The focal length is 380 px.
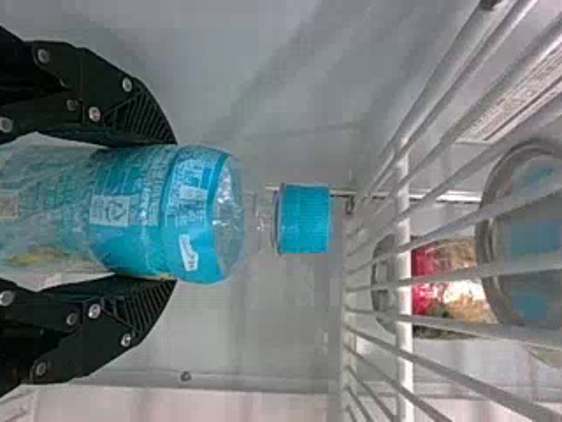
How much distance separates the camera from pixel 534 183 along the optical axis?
0.285ft

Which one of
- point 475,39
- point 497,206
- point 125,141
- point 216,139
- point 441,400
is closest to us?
point 497,206

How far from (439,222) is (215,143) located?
9.45 inches

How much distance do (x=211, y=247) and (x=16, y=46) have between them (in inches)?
3.39

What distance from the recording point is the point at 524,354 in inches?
14.94

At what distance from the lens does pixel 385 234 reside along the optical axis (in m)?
0.25

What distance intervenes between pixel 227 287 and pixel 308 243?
237mm

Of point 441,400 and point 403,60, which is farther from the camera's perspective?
point 441,400

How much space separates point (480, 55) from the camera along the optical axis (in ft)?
0.39

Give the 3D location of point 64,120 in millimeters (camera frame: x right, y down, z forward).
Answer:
(-68, -28, 122)

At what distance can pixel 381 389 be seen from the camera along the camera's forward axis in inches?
14.65

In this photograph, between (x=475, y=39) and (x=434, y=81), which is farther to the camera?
(x=434, y=81)

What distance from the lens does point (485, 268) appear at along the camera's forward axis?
10.9 cm

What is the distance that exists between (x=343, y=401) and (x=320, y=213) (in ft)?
0.78

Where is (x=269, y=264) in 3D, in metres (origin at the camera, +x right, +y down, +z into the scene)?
(-0.011, 0.056, 0.398)

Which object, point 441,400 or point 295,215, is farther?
point 441,400

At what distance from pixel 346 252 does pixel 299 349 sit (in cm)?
10.9

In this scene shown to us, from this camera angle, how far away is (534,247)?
0.10 m

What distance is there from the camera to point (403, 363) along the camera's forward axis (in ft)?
0.61

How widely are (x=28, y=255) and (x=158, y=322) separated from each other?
0.795 feet

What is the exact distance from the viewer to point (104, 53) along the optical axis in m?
0.18

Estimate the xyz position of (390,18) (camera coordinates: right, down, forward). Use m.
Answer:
(0.042, -0.073, 0.141)

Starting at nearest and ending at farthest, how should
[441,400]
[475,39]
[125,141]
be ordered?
[475,39] < [125,141] < [441,400]
